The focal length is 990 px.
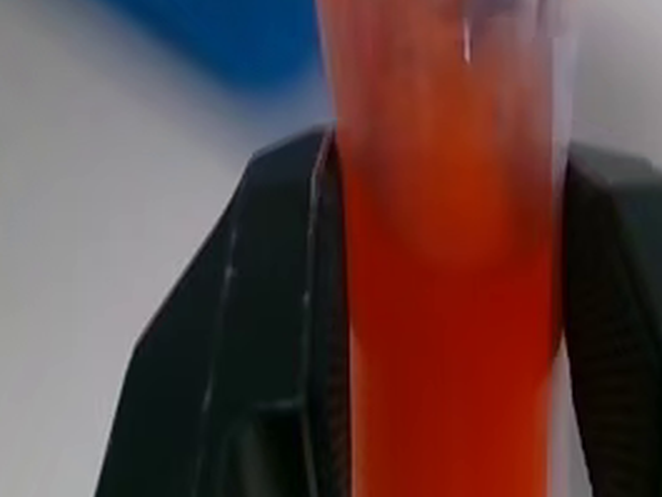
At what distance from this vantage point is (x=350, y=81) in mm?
92

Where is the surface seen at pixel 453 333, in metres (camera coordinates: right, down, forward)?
(0.012, 0.008, 0.097)

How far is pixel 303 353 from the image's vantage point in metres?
0.069

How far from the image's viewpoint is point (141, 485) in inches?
2.51

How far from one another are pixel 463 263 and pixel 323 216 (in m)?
0.016

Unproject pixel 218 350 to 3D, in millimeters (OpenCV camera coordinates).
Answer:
(-8, 7, 69)

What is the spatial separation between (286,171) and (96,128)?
16.1cm

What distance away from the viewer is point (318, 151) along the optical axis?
97 millimetres

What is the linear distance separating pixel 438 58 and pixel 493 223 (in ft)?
0.055

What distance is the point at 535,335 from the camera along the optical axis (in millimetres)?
99

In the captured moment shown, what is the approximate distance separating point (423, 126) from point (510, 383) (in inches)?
1.12

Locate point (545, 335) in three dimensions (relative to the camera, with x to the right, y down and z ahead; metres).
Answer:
(0.022, 0.009, 0.100)

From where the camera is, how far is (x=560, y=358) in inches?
4.14

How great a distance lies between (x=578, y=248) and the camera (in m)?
0.095

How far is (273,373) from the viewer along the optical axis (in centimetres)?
6.7

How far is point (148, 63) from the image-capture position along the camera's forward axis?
0.823 ft
